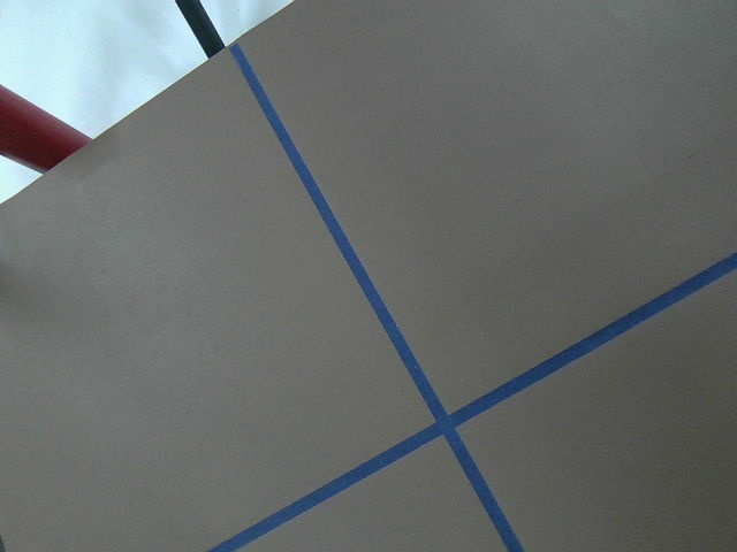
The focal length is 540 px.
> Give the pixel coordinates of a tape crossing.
442,423
